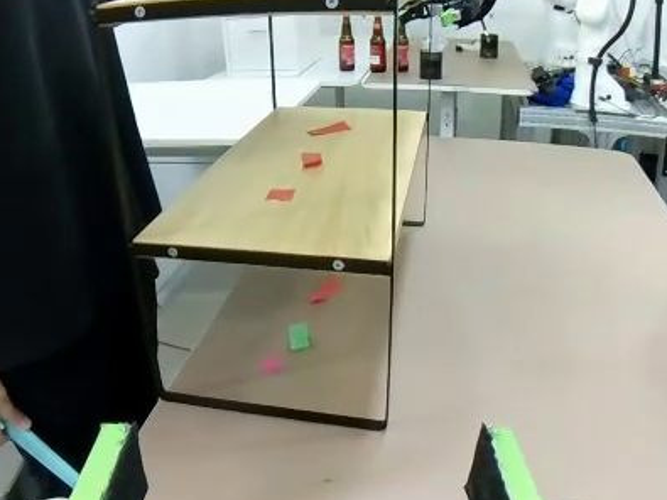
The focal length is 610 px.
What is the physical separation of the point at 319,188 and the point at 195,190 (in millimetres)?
114

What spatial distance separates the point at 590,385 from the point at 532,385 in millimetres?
58

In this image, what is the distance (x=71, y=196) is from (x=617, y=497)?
0.613 metres

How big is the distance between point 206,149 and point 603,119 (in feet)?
4.651

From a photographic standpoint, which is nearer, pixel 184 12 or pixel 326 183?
pixel 184 12

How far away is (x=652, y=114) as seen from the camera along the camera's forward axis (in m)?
2.007

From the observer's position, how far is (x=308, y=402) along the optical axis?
1.738ft

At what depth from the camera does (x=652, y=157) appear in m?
2.186

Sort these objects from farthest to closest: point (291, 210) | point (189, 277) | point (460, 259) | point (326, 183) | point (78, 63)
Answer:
point (189, 277)
point (460, 259)
point (78, 63)
point (326, 183)
point (291, 210)

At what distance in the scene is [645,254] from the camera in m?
0.754

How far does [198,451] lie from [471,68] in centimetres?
214.7

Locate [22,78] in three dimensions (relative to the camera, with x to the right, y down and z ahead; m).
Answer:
(-0.310, -0.175, 0.546)

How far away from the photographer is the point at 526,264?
0.740m

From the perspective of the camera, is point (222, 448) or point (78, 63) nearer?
point (222, 448)

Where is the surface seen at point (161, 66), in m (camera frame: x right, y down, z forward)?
(-0.795, -0.858, 2.697)

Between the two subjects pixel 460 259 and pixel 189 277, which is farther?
pixel 189 277

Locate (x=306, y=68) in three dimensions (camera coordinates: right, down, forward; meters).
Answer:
(-0.101, -0.713, 2.340)

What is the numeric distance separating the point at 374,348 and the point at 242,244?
20.9 centimetres

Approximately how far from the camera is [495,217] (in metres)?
0.865

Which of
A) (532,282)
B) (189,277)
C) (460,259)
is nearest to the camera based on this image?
(532,282)

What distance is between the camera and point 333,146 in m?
0.646

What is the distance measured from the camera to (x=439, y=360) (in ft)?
1.895

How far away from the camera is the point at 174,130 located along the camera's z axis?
4.194 feet
